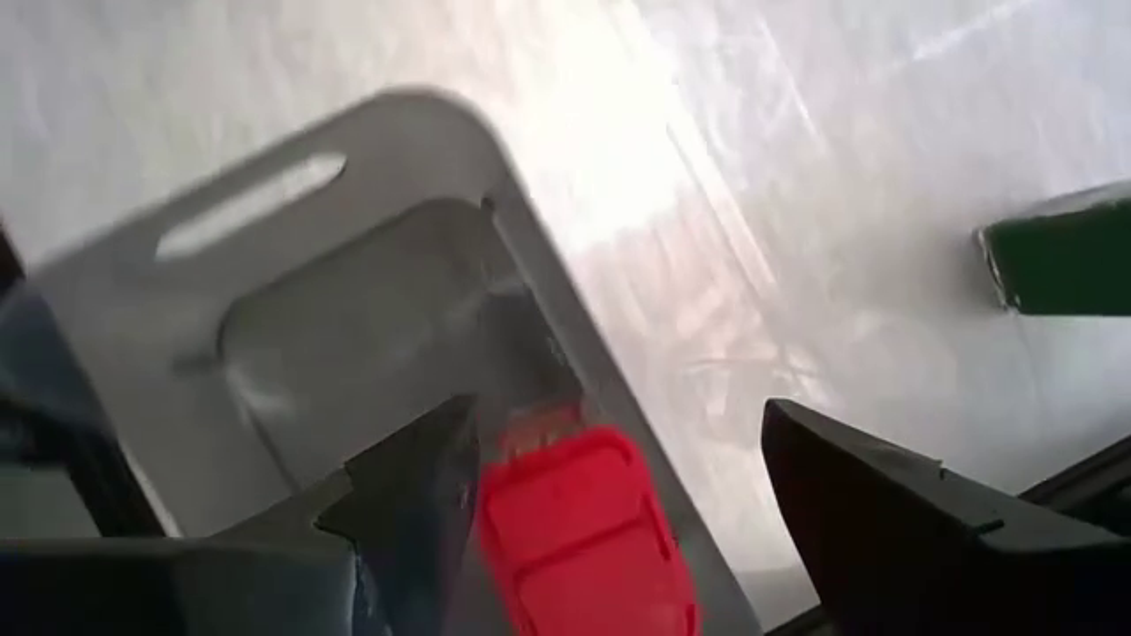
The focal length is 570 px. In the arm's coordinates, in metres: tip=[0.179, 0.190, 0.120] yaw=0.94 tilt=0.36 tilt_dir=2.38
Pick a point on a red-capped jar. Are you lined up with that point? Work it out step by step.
Red-capped jar: at (575, 530)
Spot straight below the gripper: (586, 364)
Error right in the image ≈ -0.009 m
Error up in the image ≈ -0.037 m
Image right, in the arm's axes = (cos(yaw), sin(yaw)) = (cos(0.94), sin(0.94)) = (0.590, 0.808)
Image up, in the arm's axes = (-sin(yaw), cos(yaw)) = (-0.808, 0.590)
Move = error right · image right + error up · image up = -0.009 · (0.590, 0.808) + (-0.037) · (-0.808, 0.590) = (0.025, -0.029) m
Goal = tip + move = (0.179, 0.190) + (0.025, -0.029) = (0.204, 0.161) m
Length of the move = √(0.025² + (-0.029)²) = 0.038 m
Lined up (within 0.02 m)? 0.038 ≥ 0.02, so no
